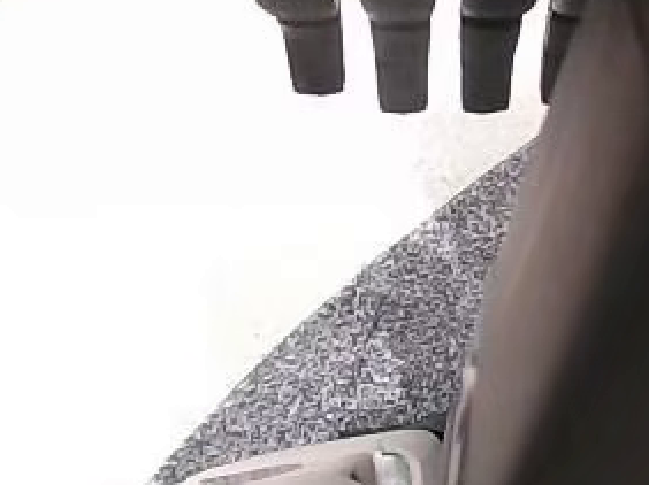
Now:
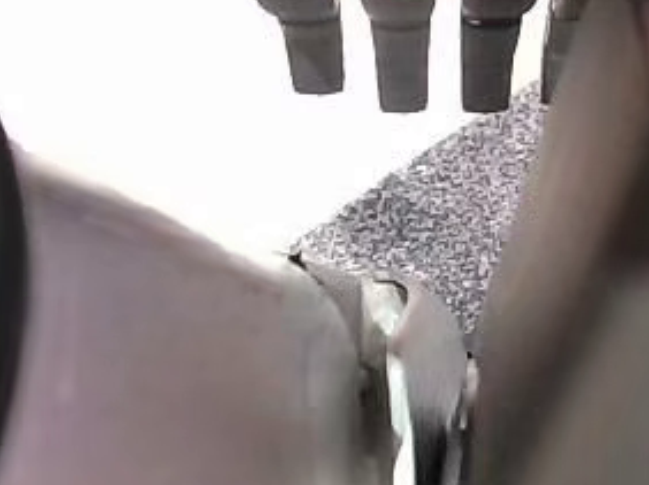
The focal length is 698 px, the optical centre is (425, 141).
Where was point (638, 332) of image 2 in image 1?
moved
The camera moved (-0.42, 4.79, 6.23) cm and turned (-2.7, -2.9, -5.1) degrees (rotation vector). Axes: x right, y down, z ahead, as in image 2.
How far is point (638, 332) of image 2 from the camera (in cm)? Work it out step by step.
Match in image 1: it moved, so can't triangulate
Depth: about 7.0 cm
